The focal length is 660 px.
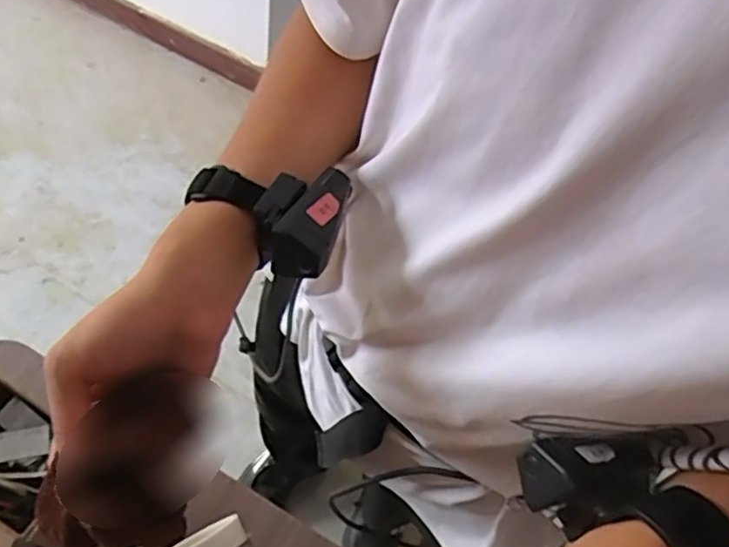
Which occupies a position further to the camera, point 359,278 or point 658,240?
point 359,278

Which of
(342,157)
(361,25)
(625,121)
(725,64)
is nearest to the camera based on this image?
(725,64)

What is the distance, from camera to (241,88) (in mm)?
2023

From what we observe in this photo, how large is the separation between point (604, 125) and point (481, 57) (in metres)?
0.060

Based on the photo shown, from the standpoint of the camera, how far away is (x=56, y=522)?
0.332 m

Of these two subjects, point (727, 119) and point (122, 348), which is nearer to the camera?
point (727, 119)

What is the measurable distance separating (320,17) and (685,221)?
0.837 ft

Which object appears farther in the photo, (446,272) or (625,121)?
(446,272)

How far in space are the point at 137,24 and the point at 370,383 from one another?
2.011 m

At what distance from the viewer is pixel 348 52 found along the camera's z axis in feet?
1.347

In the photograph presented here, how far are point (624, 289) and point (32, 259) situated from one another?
5.523ft

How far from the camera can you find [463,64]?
28.3cm

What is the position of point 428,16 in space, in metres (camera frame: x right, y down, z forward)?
(0.029, -0.120, 0.311)

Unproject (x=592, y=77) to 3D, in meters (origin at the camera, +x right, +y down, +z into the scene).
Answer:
(0.081, -0.071, 0.246)

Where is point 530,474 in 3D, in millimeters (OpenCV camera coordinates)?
(83, 101, 341)

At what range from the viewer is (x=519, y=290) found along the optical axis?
0.322 m

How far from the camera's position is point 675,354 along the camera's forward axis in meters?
0.268

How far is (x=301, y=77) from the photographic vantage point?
421 mm

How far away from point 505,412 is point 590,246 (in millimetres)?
109

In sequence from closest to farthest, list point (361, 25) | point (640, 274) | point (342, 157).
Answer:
point (640, 274)
point (361, 25)
point (342, 157)

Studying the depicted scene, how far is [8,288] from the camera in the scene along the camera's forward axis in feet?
5.123

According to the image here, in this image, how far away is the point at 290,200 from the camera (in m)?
0.359

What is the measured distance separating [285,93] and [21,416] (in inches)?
16.40
